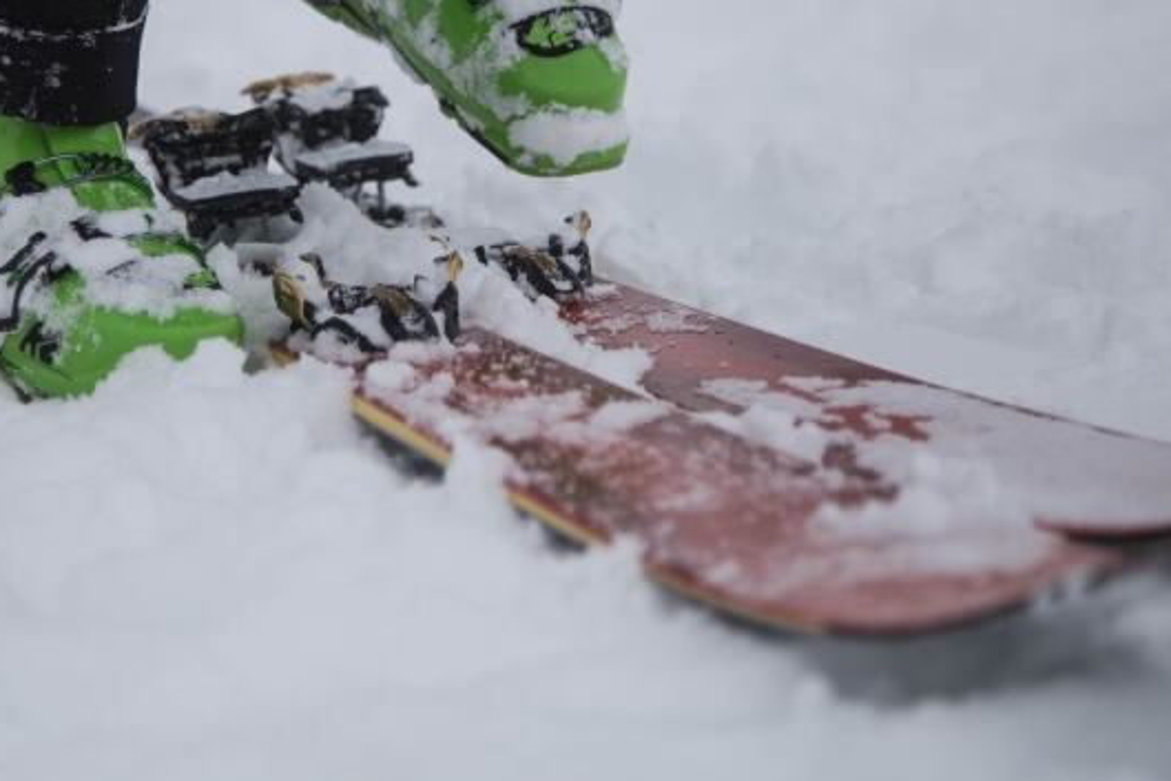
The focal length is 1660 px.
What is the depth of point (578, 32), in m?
1.870
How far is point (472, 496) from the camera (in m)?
1.295
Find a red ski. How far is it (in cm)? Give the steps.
Position in the image: (720, 498)
Edge pixels: (361, 379), (1112, 565)
Size in pixels = √((1112 - 361)² + (565 - 379)²) = 774 px
True size ≈ 58.0 cm
Distance from the camera = focal length · true size / size in pixels = 1660 · 58.0 / 774 = 124.4 cm
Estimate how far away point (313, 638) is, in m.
1.138
